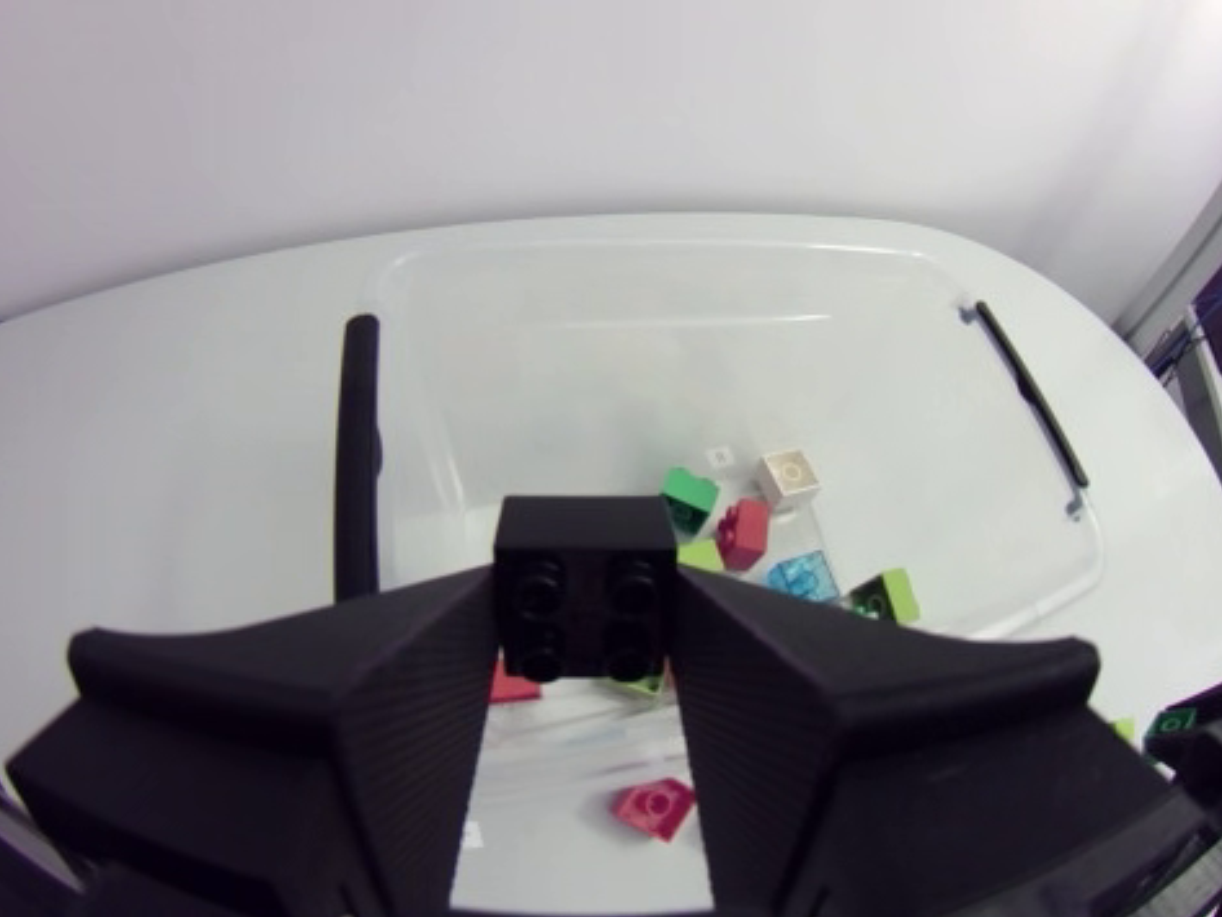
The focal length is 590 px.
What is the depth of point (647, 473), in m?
0.353
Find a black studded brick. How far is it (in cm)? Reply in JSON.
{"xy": [585, 582], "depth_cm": 9.8}
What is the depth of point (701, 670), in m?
0.079
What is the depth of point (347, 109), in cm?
38.3
